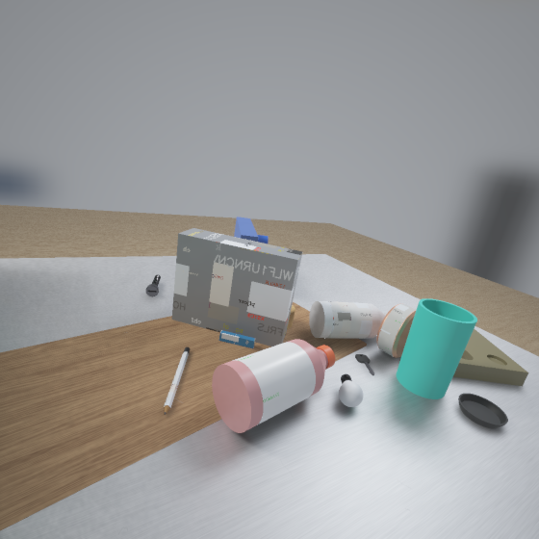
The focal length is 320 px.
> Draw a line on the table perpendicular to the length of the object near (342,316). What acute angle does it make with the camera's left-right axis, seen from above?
Roughly 73°.
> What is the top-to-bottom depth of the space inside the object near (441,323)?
Roughly 11.6 centimeters.
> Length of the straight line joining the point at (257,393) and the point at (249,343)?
Roughly 17.2 centimeters.
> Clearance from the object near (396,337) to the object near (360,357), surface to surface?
Roughly 2.7 centimeters.
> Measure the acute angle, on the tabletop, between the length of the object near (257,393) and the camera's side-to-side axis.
Roughly 41°.
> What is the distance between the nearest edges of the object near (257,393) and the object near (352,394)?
Roughly 1.7 centimeters.
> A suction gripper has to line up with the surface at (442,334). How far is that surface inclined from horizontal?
Roughly 89°.
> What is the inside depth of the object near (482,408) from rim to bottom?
Roughly 0.8 centimeters.
